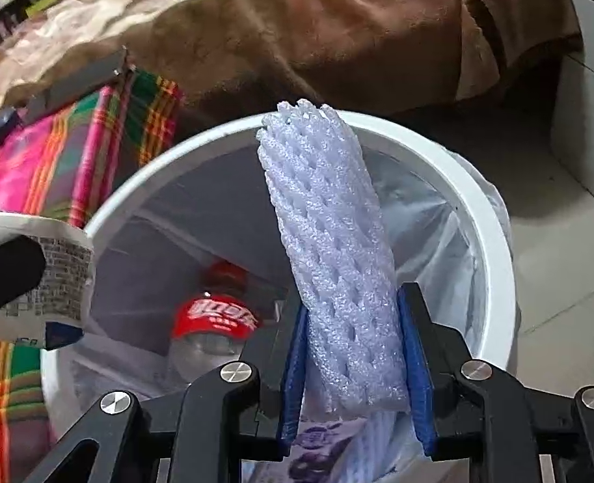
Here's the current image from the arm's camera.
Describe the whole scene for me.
A black gripper with blue pads holds a pale foam mesh sleeve over a round white bin with a plastic liner. Inside the bin are a clear bottle with a red label and some other packaging. Around the bin are a bright plaid cloth, brown fabric and a light tiled floor.
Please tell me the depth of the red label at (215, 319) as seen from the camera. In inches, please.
The camera is 9.4 in from the red label at (215, 319).
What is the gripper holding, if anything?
It is holding a pale, whitish-lilac foam mesh sleeve between its jaws.
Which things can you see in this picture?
There is a foam mesh sleeve, a black gripper with blue pads, a white lined bin, a clear plastic bottle, a plaid cloth, a brown cover and a partly visible printed item at the left edge.
